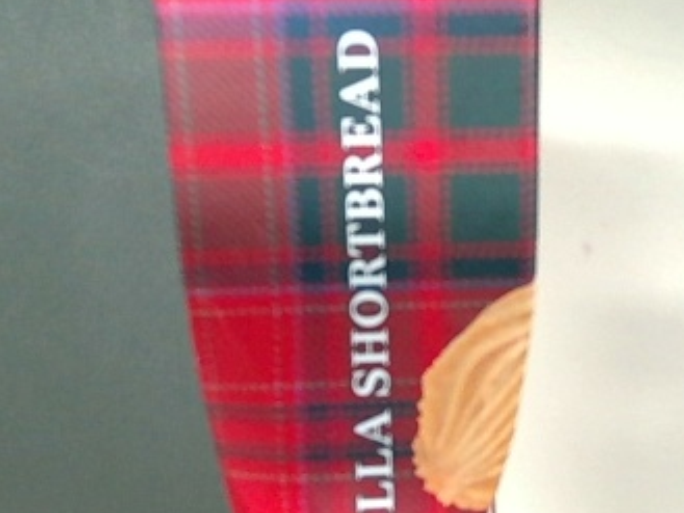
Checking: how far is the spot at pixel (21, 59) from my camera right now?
Depth: 35 centimetres.

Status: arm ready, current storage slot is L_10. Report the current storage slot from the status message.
The current storage slot is L_10.

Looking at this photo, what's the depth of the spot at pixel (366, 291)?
The camera is 9 centimetres from the spot at pixel (366, 291).

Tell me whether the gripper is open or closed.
Can't tell; no gripper fingers are clearly visible.

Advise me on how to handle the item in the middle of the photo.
Grip gently to avoid crushing it.

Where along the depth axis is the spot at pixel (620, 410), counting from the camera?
Around 34 centimetres.

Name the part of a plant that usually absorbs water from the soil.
The roots.

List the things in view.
Red tartan shortbread package, grey and white surfaces.

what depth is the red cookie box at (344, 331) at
It's 9 centimetres away.

